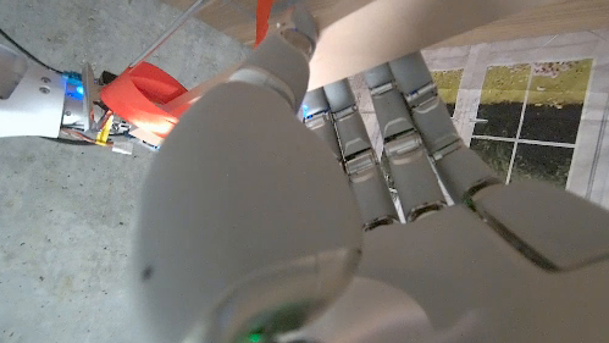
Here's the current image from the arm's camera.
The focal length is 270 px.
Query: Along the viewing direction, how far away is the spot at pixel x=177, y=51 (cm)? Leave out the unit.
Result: 82.5
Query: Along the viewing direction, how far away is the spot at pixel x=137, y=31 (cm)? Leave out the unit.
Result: 77.0
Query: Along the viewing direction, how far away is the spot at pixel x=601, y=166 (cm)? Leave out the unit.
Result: 34.2
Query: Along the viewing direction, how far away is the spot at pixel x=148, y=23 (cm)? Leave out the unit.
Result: 77.9
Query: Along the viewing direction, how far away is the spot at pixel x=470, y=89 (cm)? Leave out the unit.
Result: 49.7
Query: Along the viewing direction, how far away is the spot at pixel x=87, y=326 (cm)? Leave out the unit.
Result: 83.5
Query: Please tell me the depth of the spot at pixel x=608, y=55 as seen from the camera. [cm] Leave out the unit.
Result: 35.1
